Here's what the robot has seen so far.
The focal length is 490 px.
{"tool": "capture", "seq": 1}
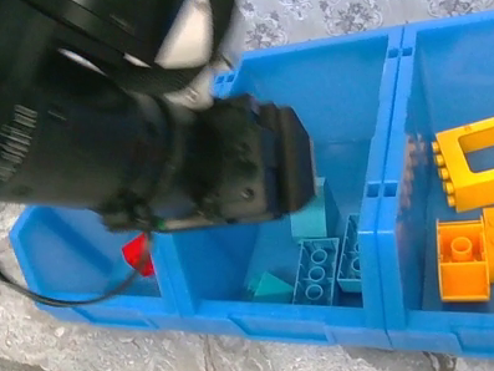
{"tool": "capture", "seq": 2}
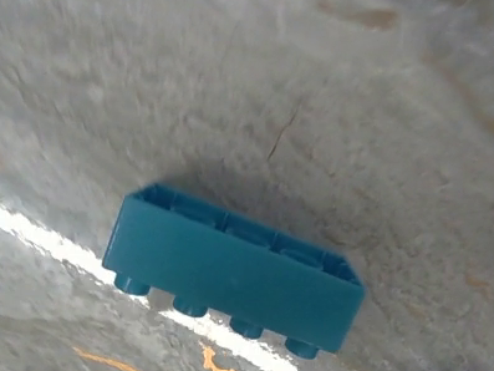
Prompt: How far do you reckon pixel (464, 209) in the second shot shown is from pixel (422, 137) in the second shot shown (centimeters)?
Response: 2.7 centimetres

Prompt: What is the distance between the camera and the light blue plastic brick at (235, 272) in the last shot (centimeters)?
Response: 11.9 centimetres

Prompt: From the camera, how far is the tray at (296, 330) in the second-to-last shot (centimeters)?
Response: 33.1 centimetres

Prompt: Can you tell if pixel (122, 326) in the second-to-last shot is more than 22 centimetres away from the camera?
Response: yes

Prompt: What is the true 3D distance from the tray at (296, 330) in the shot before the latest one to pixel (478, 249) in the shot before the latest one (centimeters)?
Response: 13.7 centimetres

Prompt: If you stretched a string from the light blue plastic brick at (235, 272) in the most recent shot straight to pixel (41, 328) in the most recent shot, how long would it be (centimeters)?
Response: 7.5 centimetres

